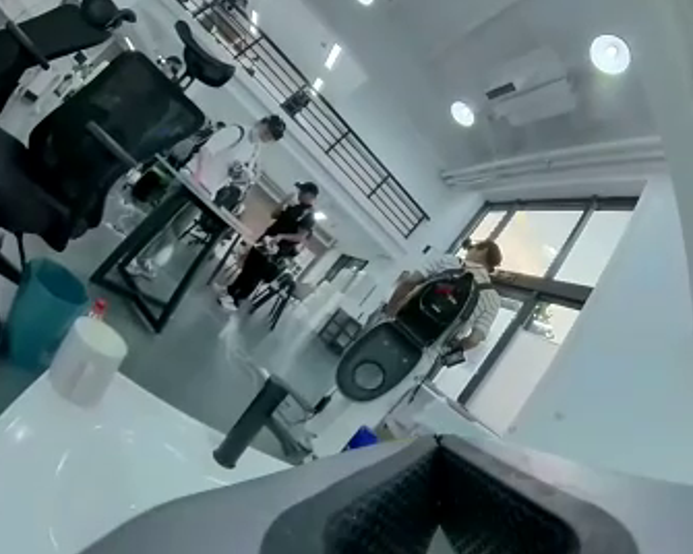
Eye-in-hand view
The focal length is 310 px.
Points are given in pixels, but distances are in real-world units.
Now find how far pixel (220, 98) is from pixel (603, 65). ~5.98 metres
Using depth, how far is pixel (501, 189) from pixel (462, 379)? ~3.98 metres
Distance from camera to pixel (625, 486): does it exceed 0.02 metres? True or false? True
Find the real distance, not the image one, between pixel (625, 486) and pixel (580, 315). ~3.57 metres
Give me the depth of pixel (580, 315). ~2.69 metres
